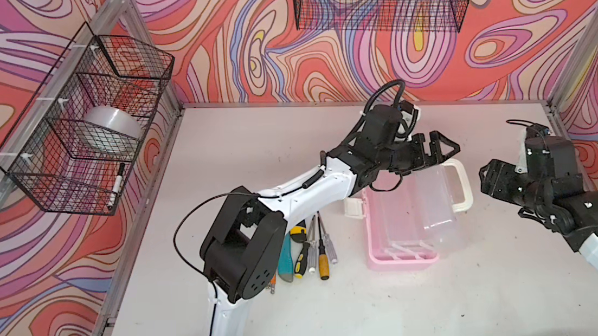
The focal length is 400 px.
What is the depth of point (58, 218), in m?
0.774
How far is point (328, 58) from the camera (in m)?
1.158
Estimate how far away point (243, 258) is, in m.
0.513
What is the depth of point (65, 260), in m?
0.788
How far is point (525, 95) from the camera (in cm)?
128.9
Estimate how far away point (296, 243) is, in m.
0.938
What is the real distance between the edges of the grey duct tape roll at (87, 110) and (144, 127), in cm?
11.0
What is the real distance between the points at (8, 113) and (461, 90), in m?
1.106
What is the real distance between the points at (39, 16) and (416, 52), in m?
0.874
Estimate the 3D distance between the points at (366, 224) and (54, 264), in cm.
62.1
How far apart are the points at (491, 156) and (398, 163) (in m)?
0.470
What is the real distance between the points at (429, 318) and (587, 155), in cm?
67.4
